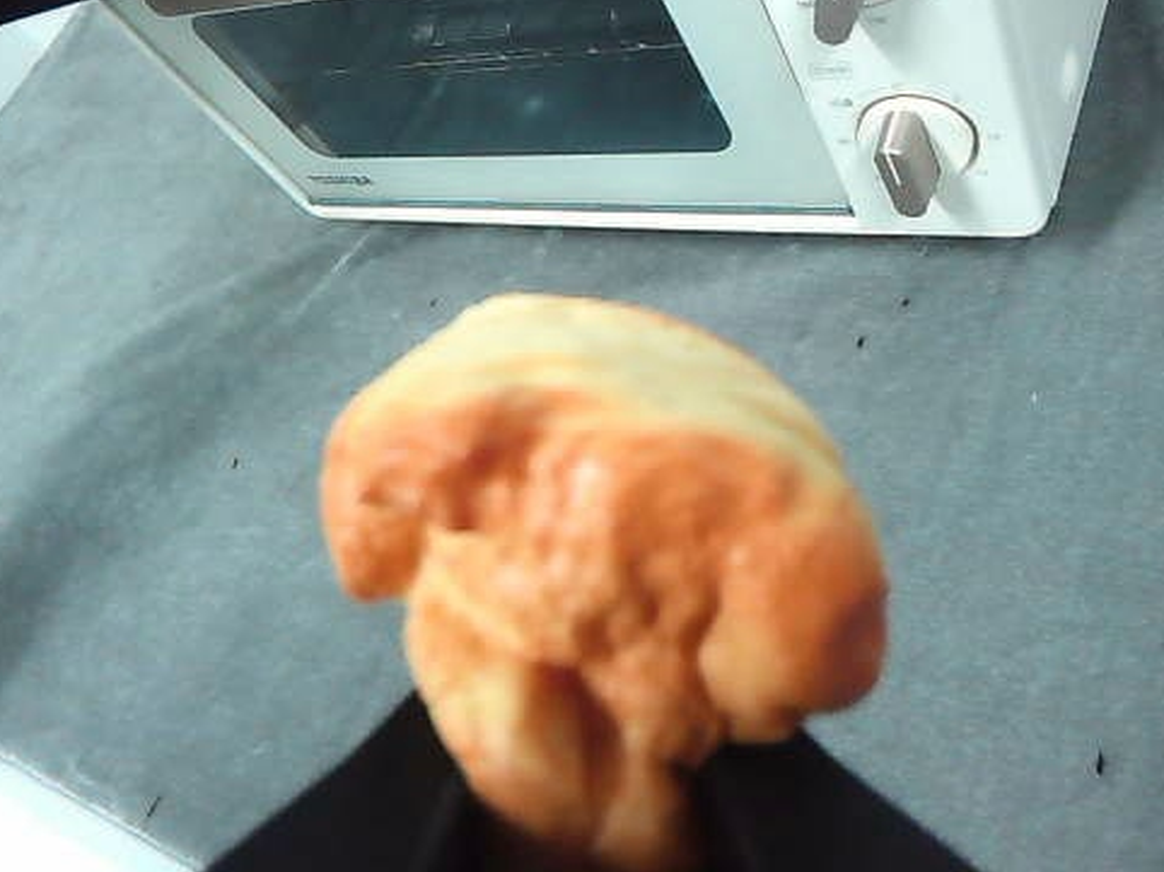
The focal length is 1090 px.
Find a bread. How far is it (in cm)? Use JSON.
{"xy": [619, 530], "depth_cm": 7.8}
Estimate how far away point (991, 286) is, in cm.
39.5
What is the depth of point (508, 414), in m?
0.083
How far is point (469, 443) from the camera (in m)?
0.081
